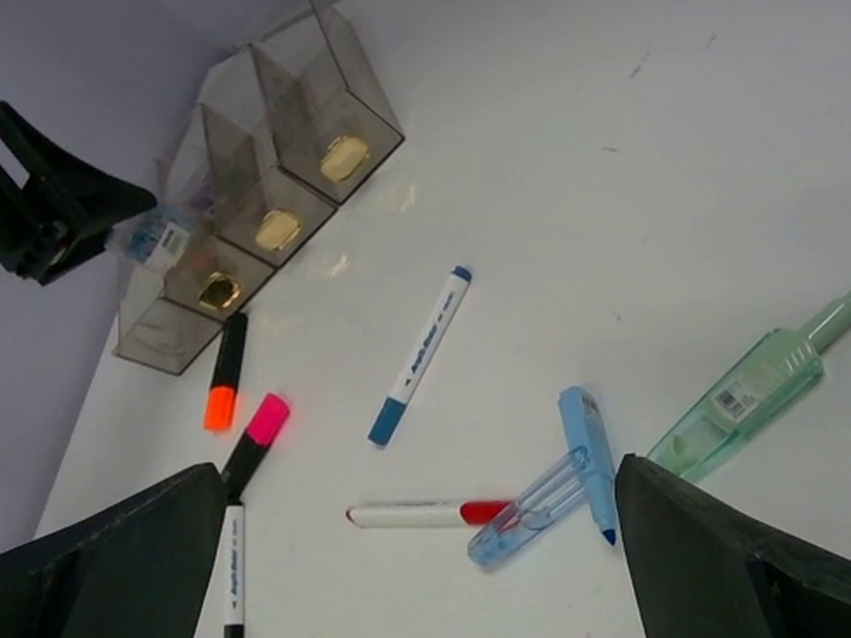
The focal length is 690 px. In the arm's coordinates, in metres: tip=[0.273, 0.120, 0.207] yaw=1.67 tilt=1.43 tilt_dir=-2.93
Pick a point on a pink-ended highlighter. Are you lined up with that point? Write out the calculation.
Pink-ended highlighter: pixel (271, 416)
Going straight down, the gripper lands at: (728, 607)
Offset right in the picture: about -0.290 m
Offset up in the picture: about 0.175 m
Picture right, in the arm's axes = (cos(yaw), sin(yaw)) = (cos(1.67), sin(1.67)) = (-0.099, 0.995)
Picture up, in the arm's axes = (-sin(yaw), cos(yaw)) = (-0.995, -0.099)
Move = offset right * picture right + offset up * picture up = -0.290 * (-0.099, 0.995) + 0.175 * (-0.995, -0.099) = (-0.145, -0.306) m
Goal = tip + move = (0.273, 0.120) + (-0.145, -0.306) = (0.128, -0.186) m
Distance to move = sqrt((-0.145)^2 + (-0.306)^2) = 0.339 m
Lined up (within 0.02 m)? 0.339 >= 0.02, so no
